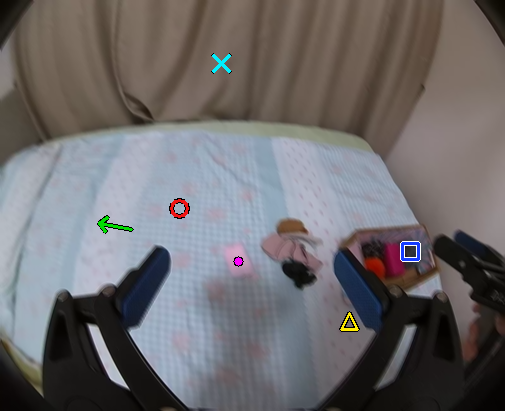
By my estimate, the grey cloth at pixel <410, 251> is forty-one centimetres from the camera.
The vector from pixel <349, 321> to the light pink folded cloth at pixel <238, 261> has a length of thirty-two centimetres.
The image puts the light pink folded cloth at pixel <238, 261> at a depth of forty centimetres.
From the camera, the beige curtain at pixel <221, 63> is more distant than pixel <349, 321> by twenty-three centimetres.
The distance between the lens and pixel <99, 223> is forty-two centimetres.
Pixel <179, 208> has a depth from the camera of fifty centimetres.
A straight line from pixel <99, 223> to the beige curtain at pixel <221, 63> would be sixty-seven centimetres long.
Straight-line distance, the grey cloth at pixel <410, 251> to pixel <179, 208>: sixty-eight centimetres.
